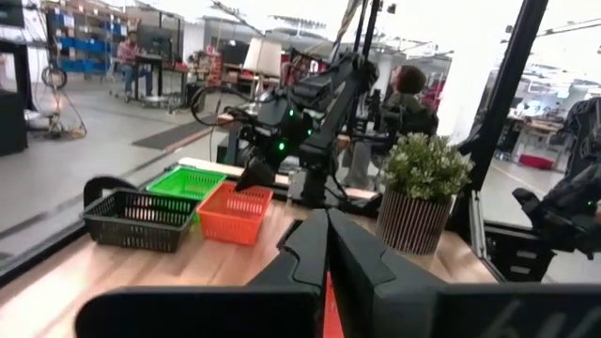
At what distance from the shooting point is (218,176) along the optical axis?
0.696 metres

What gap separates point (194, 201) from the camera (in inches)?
22.01

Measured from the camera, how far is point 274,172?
0.591 m

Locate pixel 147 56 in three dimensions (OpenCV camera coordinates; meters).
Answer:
(-2.363, -1.752, 4.612)

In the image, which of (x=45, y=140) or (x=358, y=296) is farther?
(x=45, y=140)

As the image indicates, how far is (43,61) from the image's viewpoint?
11.248 feet

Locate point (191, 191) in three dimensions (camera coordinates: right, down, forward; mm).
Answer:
(-256, 45, 698)

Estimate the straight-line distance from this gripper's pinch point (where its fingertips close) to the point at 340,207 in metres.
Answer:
0.636

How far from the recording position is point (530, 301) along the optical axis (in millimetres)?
35

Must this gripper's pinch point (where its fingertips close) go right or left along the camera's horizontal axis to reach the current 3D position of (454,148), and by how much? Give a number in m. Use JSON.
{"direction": "right", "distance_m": 0.278}

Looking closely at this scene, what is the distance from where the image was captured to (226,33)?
4539 millimetres

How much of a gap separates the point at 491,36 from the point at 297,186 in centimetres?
360.2

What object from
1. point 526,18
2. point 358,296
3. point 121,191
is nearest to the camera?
point 358,296

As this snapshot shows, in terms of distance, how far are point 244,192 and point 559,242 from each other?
0.752 metres

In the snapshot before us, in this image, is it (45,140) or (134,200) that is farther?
(45,140)

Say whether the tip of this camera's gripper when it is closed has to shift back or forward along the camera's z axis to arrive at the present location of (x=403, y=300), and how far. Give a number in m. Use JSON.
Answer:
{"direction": "back", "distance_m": 0.061}

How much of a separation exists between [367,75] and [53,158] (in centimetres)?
316.3

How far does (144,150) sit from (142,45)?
2.276m

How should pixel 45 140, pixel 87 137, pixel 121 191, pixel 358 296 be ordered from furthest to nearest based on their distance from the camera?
pixel 87 137 → pixel 45 140 → pixel 121 191 → pixel 358 296

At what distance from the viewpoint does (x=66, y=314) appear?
35.1cm

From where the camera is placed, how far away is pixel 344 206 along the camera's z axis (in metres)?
0.742

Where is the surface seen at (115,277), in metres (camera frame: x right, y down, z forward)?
(-0.258, 0.147, 0.417)

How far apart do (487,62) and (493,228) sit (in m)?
3.359

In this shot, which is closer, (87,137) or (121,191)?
(121,191)

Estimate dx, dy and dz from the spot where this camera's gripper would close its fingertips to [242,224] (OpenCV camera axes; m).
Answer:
(-0.113, 0.073, 0.416)

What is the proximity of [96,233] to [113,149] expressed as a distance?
10.322 ft

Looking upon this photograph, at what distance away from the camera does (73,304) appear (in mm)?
364
